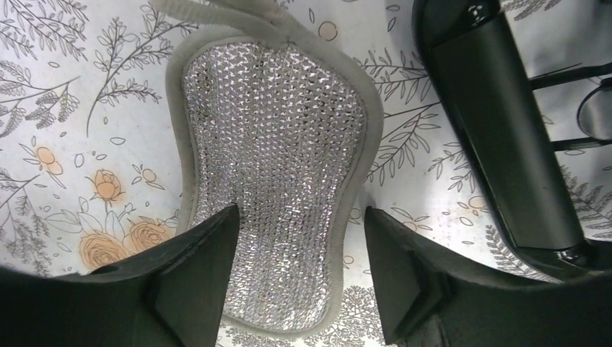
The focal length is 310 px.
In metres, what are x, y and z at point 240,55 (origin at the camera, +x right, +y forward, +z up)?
(-0.028, 0.129, 0.051)

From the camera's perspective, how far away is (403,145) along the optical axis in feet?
0.444

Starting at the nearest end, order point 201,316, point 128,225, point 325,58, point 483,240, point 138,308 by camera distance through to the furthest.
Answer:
point 138,308 → point 201,316 → point 325,58 → point 483,240 → point 128,225

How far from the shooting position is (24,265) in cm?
21.5

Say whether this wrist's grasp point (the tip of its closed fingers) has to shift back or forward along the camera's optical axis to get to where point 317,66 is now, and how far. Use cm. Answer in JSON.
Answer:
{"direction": "back", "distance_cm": 2.3}

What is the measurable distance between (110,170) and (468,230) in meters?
0.188

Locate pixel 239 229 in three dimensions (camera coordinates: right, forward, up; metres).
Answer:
(-0.036, 0.164, -0.028)

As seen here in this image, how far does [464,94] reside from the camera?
107mm

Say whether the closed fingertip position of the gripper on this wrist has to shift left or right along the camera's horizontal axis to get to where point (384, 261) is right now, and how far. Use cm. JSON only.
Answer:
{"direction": "right", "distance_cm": 3.1}

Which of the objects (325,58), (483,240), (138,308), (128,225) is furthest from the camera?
(128,225)

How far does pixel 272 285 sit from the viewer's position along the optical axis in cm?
17.6

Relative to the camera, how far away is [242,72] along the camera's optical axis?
0.432 feet

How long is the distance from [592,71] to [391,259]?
84 millimetres

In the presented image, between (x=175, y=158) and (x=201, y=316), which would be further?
(x=175, y=158)

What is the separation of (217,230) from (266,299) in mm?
87

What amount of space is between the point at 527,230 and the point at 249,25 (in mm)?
137

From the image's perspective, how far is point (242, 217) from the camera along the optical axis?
16.1cm

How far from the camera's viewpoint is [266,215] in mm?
157

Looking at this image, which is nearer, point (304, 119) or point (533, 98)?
point (533, 98)

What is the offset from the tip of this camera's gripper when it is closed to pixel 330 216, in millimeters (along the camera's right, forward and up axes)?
(14, 3, -1)

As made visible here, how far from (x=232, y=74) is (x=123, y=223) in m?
0.116

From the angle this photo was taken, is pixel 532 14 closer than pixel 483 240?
Yes

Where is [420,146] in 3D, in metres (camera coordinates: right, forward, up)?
(0.049, 0.134, 0.013)

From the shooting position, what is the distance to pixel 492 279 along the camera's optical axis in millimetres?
65

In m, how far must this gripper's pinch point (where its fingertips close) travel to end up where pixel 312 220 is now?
0.008

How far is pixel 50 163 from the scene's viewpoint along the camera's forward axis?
0.573ft
